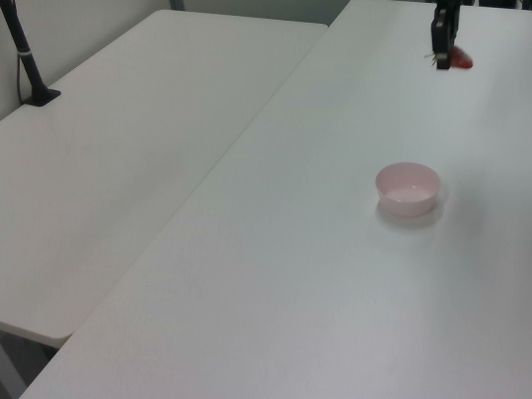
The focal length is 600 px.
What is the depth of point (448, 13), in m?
0.962
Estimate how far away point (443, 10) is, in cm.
96.5
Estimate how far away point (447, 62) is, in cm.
102.5
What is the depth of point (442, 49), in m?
0.989
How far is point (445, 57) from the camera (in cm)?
101.3
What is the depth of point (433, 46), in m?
0.987
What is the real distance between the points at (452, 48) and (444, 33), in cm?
10.4
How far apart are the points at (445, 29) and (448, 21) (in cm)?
3.3
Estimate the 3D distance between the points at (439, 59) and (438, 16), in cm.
8.0
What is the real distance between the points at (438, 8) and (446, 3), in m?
0.015
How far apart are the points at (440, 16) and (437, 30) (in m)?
0.025
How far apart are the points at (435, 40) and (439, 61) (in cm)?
5.5
